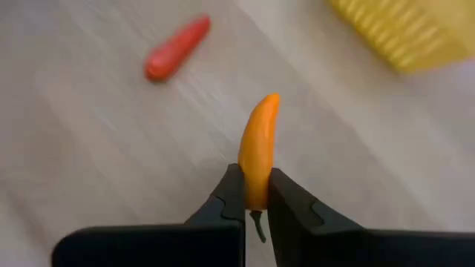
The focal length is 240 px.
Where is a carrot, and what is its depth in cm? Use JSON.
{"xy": [167, 56], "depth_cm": 14.7}
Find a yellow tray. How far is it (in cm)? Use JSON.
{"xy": [418, 30], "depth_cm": 12.4}
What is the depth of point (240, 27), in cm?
16.2
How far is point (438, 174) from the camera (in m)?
0.155
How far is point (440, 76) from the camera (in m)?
0.163
